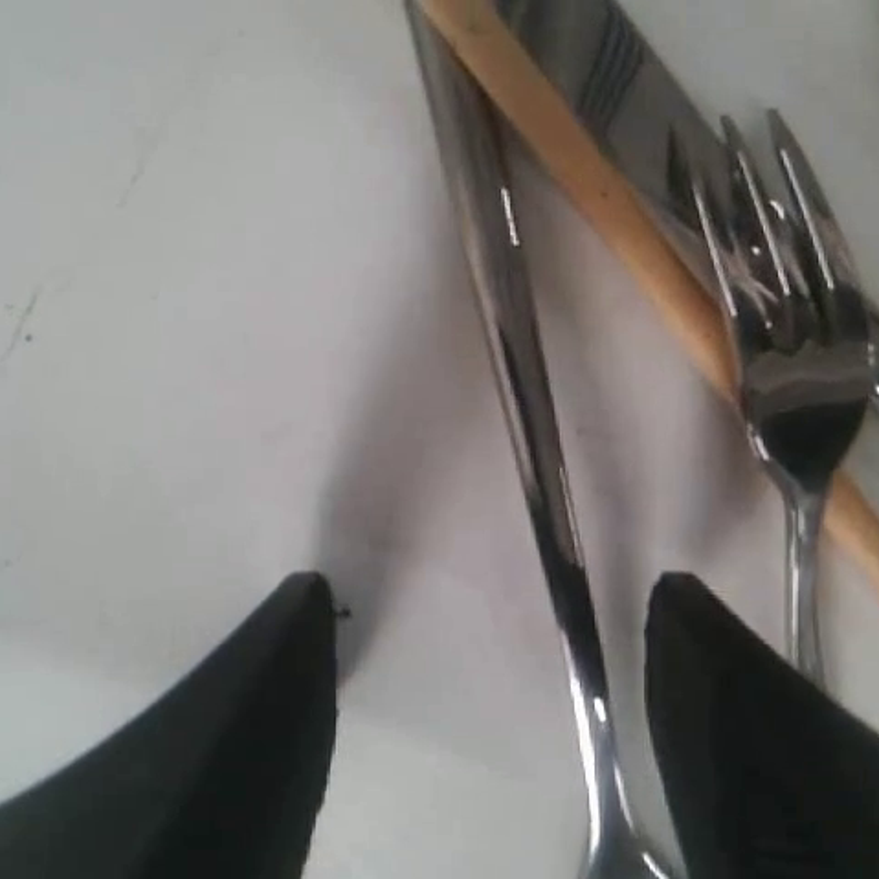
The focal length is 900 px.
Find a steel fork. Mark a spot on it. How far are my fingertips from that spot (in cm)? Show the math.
Where the fingertips would meet: pixel (490, 638), depth ≈ 12.0 cm
Steel fork: pixel (797, 318), depth ≈ 12.0 cm
Forward = object depth - fingertip depth = 12.0 - 12.0 = 0.0 cm
Right of the fingertips ≈ 4.0 cm
Down from the fingertips ≈ -4.2 cm
Total distance = √(forward² + right² + down²) = √(0.0² + 4.0² + (-4.2)²) = 5.8 cm
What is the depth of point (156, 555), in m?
0.12
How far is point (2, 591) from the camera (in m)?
0.12
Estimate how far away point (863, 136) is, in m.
0.13
